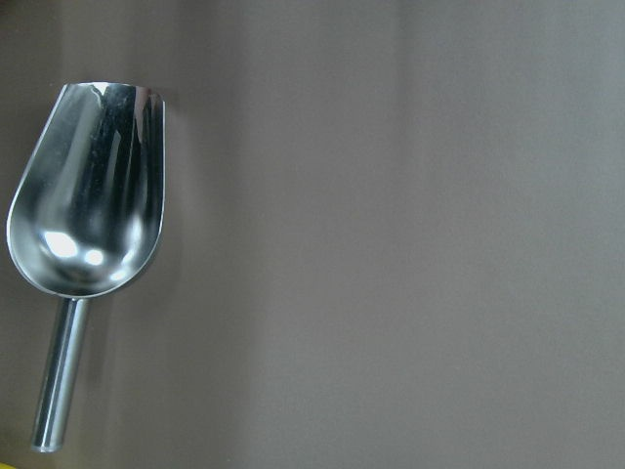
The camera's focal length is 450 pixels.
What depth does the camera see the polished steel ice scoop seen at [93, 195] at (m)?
0.286 meters.

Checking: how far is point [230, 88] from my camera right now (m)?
0.312 meters.

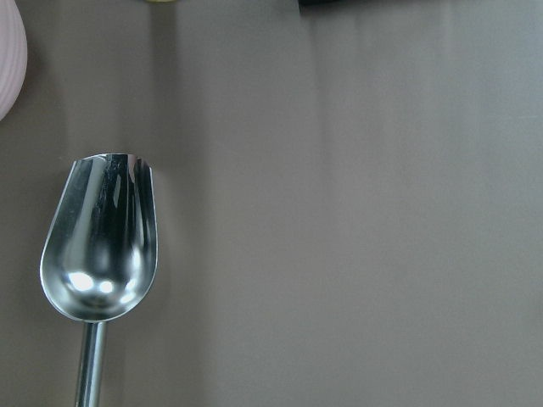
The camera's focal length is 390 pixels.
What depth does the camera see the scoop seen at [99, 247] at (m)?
0.330 meters.

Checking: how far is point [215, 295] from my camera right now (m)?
0.366 meters.

